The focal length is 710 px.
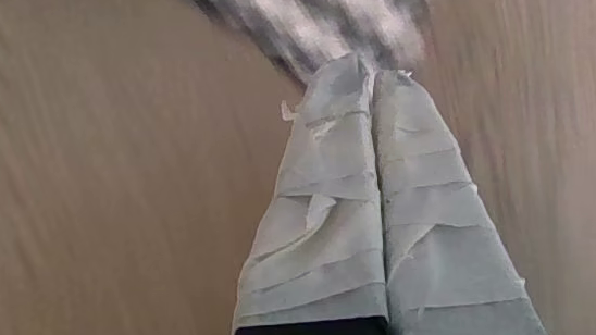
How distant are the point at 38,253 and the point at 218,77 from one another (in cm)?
13.4

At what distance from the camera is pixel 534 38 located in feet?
1.786

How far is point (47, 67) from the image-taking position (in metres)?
0.340

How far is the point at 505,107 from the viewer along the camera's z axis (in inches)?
21.76

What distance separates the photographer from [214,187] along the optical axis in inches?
16.56

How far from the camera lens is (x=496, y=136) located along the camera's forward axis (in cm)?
55.8

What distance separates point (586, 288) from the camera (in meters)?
0.724

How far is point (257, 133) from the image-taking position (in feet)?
1.391

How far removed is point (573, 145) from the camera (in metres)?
0.625

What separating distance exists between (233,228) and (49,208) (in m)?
0.115

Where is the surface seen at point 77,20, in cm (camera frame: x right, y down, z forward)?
(-10.8, -7.2, 34.0)

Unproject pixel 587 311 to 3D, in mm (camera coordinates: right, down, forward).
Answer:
(299, 147, 739)

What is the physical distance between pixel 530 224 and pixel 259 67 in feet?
1.091

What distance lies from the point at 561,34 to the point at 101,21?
14.93 inches

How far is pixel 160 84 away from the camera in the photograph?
377 millimetres

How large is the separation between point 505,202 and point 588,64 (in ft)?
0.458

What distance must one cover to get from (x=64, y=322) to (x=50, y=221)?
63 mm

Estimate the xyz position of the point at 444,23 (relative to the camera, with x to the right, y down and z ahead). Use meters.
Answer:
(0.101, -0.100, 0.483)
